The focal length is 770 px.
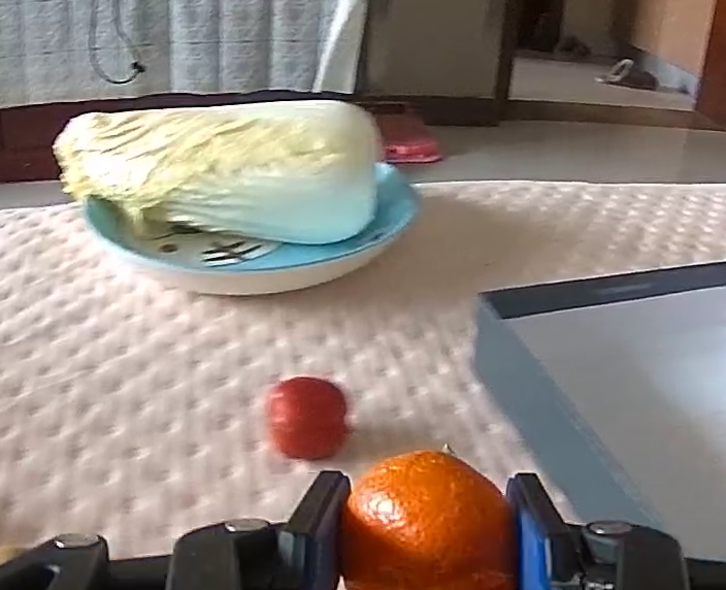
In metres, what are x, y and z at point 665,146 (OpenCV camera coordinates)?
(0.988, -0.494, 2.369)

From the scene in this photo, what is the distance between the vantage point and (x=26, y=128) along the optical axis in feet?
5.438

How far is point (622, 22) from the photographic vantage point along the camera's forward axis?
11.051 ft

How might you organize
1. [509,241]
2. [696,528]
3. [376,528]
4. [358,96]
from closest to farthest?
[376,528], [696,528], [509,241], [358,96]

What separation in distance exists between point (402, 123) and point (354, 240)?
167.4 cm

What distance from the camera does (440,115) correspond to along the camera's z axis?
2252 millimetres

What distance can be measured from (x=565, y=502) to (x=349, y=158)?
0.231 metres

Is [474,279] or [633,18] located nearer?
[474,279]

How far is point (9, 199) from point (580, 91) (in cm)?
206.5

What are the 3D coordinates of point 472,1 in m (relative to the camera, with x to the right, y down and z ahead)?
(0.306, -0.852, 2.106)

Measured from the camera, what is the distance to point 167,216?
453mm

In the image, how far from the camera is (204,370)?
14.17 inches

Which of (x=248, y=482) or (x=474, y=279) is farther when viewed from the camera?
(x=474, y=279)

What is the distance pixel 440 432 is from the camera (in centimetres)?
32.8

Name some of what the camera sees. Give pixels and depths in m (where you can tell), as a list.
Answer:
- grey box (535, 419): 0.307 m
- orange tangerine (429, 527): 0.124 m
- red fruit (308, 416): 0.299 m
- blue plate (246, 269)
- cabbage (226, 171): 0.426 m

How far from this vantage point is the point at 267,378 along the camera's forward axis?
1.173 feet

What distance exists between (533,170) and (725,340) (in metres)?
1.732

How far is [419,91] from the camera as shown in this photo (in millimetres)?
2220
